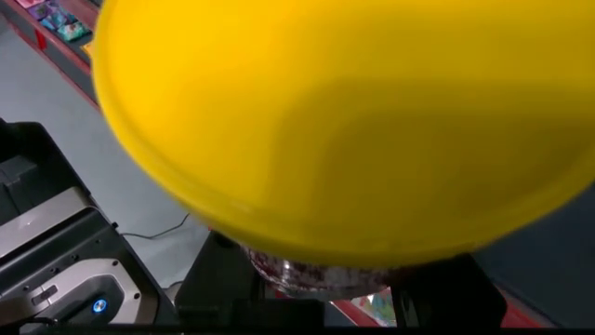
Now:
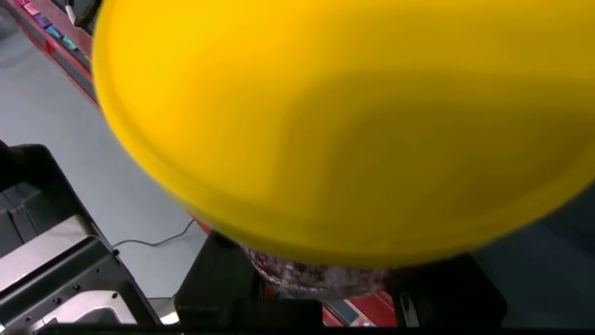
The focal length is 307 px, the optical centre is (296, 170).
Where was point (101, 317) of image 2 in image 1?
[102, 284]
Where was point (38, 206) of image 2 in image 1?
[34, 179]
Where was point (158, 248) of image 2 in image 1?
[155, 241]
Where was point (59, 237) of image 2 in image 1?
[56, 208]
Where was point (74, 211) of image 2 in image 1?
[72, 184]
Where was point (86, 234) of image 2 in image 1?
[85, 205]
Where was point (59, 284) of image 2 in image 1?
[58, 254]
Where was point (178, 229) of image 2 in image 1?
[175, 222]
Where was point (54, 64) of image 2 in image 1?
[46, 61]
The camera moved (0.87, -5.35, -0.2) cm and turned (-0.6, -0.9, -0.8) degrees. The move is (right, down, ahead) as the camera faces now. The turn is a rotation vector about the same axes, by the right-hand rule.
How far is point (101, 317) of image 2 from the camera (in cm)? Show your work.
Match in image 1: (102, 284)
Lens distortion: small
Without the rotation = (102, 284) rotated by (0.6, 0.9, 0.8) degrees = (108, 277)
Disparity in y = 277 − 317 = -40 px
Pixels from centre = 277 − 170 = 107 px
Depth = (focal length × move down − pixels from centre × move ahead) / disparity = (307 × (-5.35) − 107 × (-0.2)) / (-40) = (-1642.45 − (-21.4)) / (-40) = -1621.05 / (-40) = 40.5 cm
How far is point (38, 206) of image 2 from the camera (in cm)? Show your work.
Match in image 1: (34, 179)
Lens distortion: small
Without the rotation = (34, 179) rotated by (0.6, 0.9, 0.8) degrees = (42, 172)
Disparity in y = 172 − 206 = -34 px
Pixels from centre = 172 − 170 = 2 px
Depth = (focal length × move down − pixels from centre × move ahead) / disparity = (307 × (-5.35) − 2 × (-0.2)) / (-34) = (-1642.45 − (-0.4)) / (-34) = -1642.05 / (-34) = 48.3 cm
